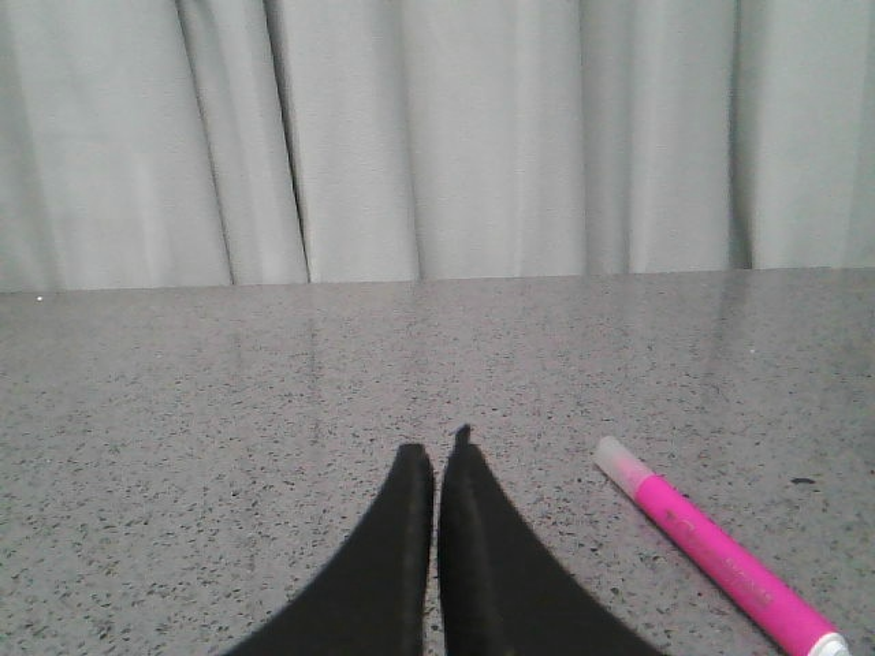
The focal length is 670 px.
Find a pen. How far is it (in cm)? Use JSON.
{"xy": [795, 625], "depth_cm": 21.2}
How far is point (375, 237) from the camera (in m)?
0.615
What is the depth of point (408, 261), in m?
0.629
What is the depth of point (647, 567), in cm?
25.7
